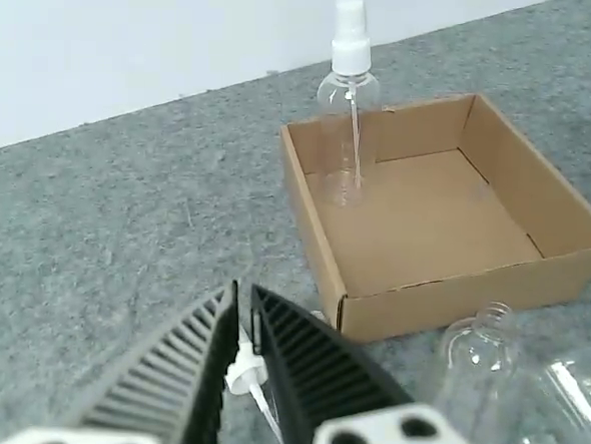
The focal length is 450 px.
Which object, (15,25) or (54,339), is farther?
(15,25)

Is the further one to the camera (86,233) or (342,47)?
(86,233)

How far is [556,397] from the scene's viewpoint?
0.252m

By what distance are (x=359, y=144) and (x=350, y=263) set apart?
9.2cm

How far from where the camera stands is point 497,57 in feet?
1.746

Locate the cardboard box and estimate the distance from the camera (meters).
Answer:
(314, 217), 0.293 meters

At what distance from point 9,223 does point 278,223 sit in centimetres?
22.9

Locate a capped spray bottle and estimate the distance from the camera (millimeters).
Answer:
[349, 87], 310 millimeters

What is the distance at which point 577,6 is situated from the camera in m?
0.608

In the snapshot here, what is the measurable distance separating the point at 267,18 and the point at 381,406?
0.491 meters

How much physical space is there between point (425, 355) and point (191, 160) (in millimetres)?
272

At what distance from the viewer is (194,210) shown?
0.379 metres

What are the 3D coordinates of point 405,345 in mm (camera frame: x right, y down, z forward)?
(67, 76, 280)

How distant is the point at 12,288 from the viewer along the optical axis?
0.330 m

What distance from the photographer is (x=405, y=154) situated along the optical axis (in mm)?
412

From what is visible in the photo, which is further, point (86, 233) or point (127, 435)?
point (86, 233)

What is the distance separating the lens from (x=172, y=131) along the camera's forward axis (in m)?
0.465

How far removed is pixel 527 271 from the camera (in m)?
0.267

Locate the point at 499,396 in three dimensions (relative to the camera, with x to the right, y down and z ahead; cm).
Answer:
(11.2, 9.6, 25.2)
